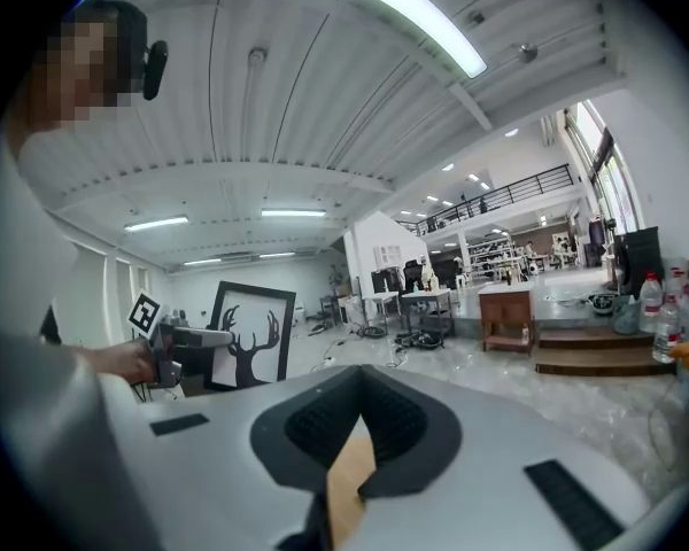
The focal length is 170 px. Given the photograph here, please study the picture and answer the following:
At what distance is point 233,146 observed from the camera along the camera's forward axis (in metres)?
1.530

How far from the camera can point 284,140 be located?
166.3 centimetres

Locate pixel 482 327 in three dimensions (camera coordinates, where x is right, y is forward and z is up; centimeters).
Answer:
(165.5, 165.2, -63.4)

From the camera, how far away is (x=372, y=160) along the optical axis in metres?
2.255

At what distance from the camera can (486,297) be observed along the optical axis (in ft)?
5.206

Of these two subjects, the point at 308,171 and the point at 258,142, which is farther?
the point at 308,171

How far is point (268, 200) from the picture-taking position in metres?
2.864

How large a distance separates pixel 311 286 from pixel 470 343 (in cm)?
414.2

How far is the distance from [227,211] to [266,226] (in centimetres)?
105.1

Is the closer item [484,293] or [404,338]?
[484,293]

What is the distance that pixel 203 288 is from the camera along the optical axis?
408.8 centimetres

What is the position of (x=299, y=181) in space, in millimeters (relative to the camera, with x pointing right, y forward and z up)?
(-740, 2541, 1485)

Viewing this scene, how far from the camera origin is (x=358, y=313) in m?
4.208

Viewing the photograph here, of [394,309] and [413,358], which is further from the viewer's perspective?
[394,309]

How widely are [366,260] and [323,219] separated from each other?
4.926ft

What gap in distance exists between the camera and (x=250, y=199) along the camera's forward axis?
105.89 inches

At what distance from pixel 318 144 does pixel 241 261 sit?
12.840 ft

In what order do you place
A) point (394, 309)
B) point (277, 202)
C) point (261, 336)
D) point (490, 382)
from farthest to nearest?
1. point (394, 309)
2. point (277, 202)
3. point (490, 382)
4. point (261, 336)

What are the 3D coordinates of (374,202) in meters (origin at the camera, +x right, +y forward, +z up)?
(0.615, 3.392, 1.522)

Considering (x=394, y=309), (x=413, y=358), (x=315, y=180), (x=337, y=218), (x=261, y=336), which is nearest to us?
(x=261, y=336)

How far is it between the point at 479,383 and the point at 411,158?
3.053m

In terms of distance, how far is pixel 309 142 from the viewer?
69.97 inches

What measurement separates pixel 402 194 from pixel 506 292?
2458mm
